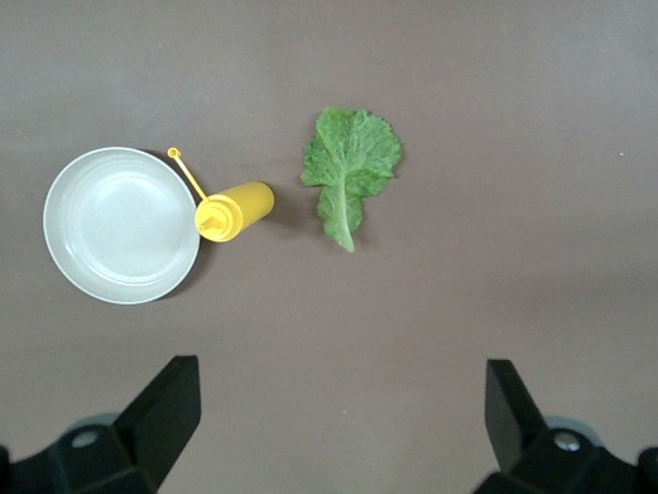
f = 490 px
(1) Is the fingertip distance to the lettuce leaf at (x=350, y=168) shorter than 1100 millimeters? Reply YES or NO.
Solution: YES.
